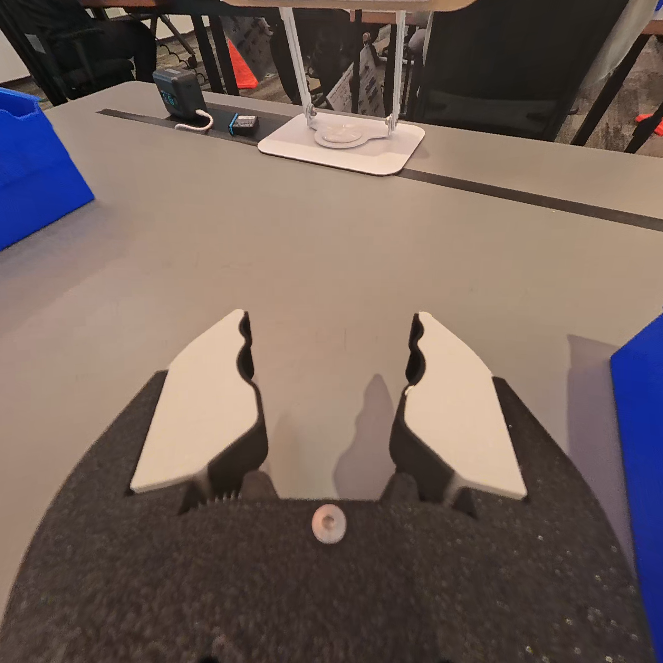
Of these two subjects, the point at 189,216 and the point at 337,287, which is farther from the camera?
the point at 189,216

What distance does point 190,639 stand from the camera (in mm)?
37

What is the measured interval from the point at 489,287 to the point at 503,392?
196 mm

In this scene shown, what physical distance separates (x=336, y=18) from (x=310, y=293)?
6.232 ft

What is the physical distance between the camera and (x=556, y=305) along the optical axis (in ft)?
0.766

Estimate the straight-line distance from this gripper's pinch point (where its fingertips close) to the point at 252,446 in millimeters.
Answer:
85

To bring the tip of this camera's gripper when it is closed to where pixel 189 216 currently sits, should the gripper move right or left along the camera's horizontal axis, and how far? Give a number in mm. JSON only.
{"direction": "left", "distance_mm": 169}

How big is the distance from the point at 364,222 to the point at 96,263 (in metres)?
0.283

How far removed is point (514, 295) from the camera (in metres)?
0.241

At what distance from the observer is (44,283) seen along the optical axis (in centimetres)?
27.1

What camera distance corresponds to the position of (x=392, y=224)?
0.305 metres

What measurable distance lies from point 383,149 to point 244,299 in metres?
0.320

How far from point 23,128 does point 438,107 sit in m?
1.169

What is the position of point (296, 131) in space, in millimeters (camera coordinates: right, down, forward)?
(-56, -322, 448)

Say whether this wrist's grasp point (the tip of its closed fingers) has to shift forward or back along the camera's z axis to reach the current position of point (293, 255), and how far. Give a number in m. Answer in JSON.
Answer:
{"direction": "forward", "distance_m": 0.139}

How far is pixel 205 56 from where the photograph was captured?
6.621ft

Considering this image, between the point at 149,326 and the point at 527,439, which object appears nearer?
the point at 527,439

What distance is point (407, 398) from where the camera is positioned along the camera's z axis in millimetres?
79

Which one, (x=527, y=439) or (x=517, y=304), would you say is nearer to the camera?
(x=527, y=439)

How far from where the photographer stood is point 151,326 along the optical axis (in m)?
0.236

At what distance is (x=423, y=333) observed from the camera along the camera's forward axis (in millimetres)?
109

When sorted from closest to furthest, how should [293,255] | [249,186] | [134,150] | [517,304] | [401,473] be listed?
[401,473] < [517,304] < [293,255] < [249,186] < [134,150]

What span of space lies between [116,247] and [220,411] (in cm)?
32.2

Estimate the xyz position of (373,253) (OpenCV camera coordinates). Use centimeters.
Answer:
(4.2, -7.8, 27.9)

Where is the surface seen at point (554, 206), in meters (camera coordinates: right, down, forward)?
(0.250, -0.141, 0.312)

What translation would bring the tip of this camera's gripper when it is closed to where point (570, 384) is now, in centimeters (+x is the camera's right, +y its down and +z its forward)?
(16.6, 4.6, 4.9)

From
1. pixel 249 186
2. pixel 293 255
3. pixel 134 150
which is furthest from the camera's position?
pixel 134 150
